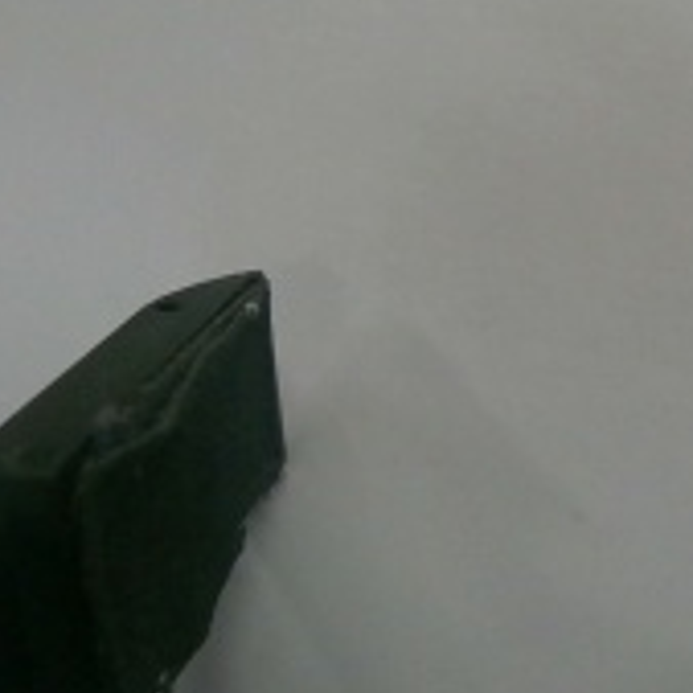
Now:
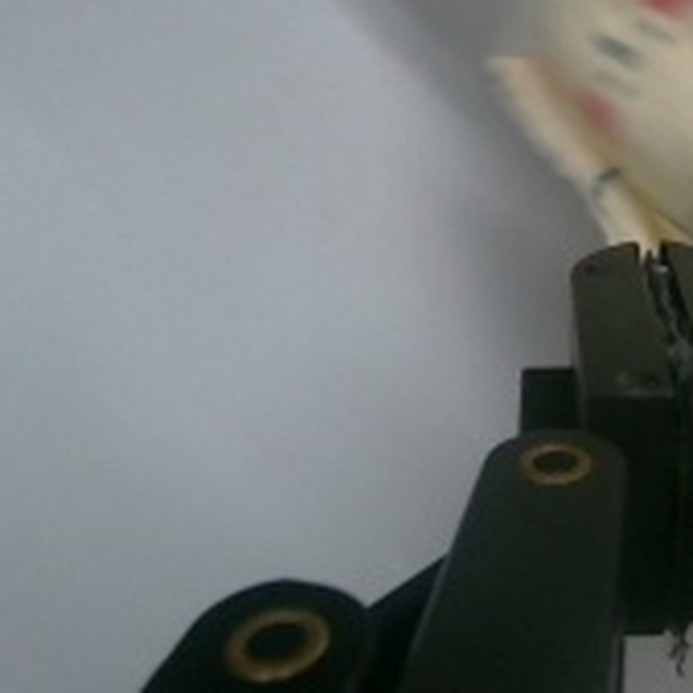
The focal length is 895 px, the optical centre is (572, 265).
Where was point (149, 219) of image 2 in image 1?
out of view
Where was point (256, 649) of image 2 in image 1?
on the gripper
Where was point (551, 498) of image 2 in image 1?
on the gripper
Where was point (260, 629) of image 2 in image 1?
on the gripper
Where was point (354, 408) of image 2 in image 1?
out of view
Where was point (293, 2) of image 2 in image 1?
out of view
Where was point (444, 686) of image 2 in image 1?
on the gripper
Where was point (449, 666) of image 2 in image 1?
on the gripper
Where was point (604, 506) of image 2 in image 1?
on the gripper
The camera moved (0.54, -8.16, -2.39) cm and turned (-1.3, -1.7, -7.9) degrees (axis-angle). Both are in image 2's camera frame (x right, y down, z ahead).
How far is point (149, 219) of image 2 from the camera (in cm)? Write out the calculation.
Match in image 1: out of view, so can't triangulate
Depth: about 17.9 cm
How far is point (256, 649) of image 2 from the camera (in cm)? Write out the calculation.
Match in image 1: it moves with the camera, so can't triangulate
Depth: about 5.7 cm
